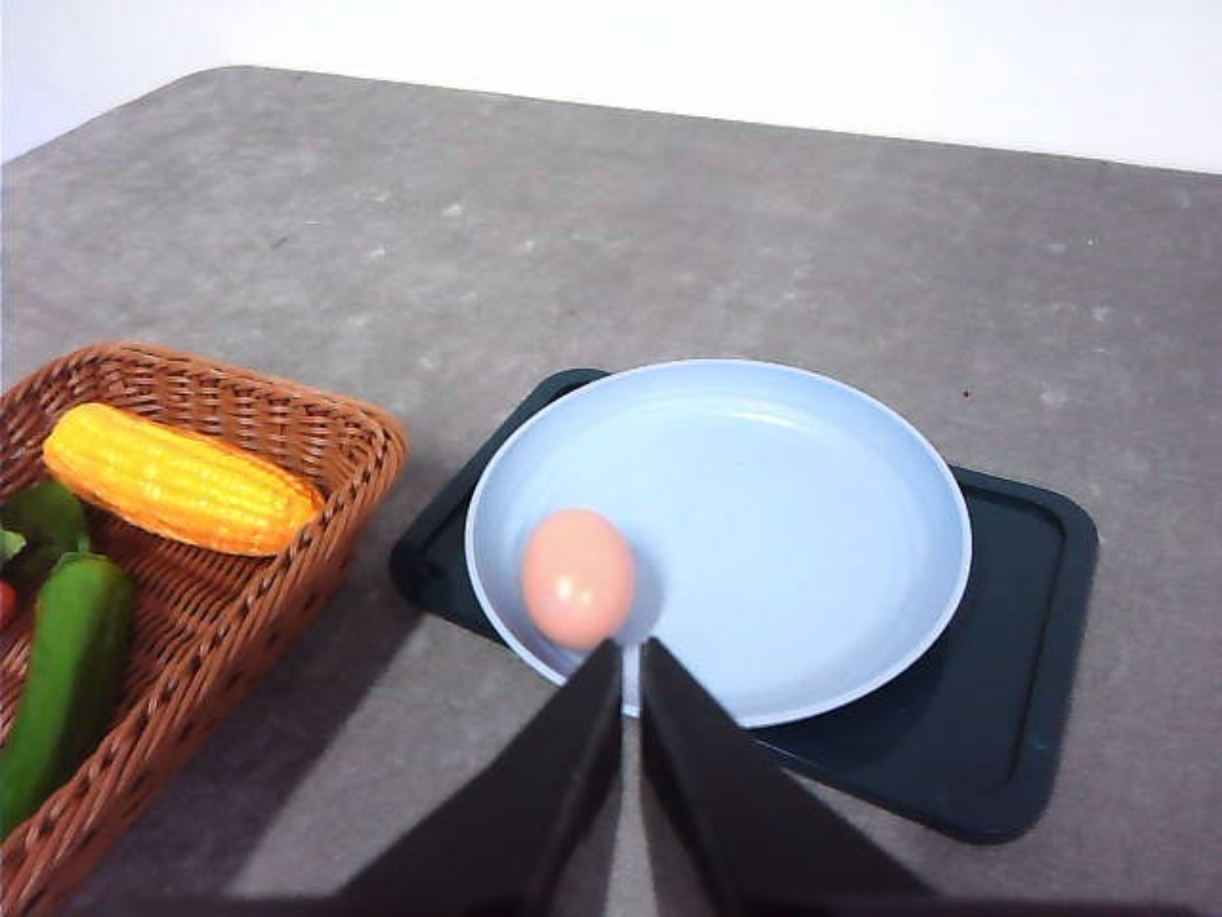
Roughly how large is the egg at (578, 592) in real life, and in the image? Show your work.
True span ≈ 5.2 cm
Edges: (578, 509), (578, 648)
Span in pixels = 648 - 509 = 139 px
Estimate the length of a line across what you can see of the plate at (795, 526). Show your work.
True span ≈ 19.5 cm
Edges: (479, 481), (961, 590)
Span in pixels = √((961 - 479)² + (590 - 481)²) = 494 px
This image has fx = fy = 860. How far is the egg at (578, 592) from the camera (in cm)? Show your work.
Depth = focal length × true span / span in pixels = 860 × 5.2 / 139 = 32.2 cm
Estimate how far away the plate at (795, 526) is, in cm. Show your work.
Depth = focal length × true span / span in pixels = 860 × 19.5 / 494 = 33.9 cm
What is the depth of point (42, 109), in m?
1.025
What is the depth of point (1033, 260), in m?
0.523
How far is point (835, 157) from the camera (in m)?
0.644
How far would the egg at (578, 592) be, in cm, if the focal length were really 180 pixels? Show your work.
Depth = focal length × true span / span in pixels = 180 × 5.2 / 139 = 6.7 cm
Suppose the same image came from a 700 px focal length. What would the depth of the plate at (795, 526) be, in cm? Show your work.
Depth = focal length × true span / span in pixels = 700 × 19.5 / 494 = 27.6 cm
